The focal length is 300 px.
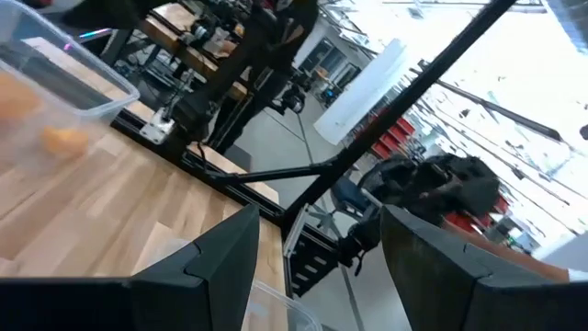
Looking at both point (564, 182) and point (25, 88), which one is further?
point (564, 182)

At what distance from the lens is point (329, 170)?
2.569ft

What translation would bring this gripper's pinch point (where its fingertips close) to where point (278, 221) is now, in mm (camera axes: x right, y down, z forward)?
(-58, 131, 733)

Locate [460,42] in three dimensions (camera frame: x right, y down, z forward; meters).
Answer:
(0.359, -0.273, 0.643)

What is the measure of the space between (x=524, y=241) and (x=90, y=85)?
14.802ft

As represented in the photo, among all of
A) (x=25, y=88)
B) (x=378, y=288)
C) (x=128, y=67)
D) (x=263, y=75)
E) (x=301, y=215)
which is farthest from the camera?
(x=378, y=288)

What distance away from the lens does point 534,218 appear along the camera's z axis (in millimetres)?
3620

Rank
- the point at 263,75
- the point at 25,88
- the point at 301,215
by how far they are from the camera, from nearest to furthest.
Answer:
the point at 25,88, the point at 301,215, the point at 263,75

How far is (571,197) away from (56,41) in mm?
4559

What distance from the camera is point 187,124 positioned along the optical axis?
683 millimetres

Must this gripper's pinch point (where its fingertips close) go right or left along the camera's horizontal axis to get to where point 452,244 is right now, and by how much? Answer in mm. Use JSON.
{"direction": "right", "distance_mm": 29}

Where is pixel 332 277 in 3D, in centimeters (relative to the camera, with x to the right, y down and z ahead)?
(31.2, 93.9, 255.8)

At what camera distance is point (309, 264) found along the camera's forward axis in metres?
0.913

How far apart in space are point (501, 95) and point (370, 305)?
3.586 meters

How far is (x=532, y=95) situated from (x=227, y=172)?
176.33 inches

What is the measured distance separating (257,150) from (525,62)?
132.95 inches

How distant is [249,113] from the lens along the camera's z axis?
2056 millimetres

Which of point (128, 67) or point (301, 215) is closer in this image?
point (301, 215)

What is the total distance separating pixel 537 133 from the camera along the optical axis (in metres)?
3.781

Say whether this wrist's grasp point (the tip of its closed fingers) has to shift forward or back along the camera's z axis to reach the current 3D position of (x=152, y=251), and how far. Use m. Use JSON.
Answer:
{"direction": "forward", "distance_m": 0.395}

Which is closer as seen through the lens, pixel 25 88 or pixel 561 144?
pixel 25 88

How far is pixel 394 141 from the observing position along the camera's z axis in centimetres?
507.9

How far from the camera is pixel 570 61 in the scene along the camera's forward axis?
2.882 meters

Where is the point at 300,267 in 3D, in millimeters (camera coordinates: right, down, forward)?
(15, 304, 914)

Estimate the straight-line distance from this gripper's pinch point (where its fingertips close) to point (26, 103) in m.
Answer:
0.485

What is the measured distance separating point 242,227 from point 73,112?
440 mm

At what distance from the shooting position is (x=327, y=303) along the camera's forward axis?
2242mm
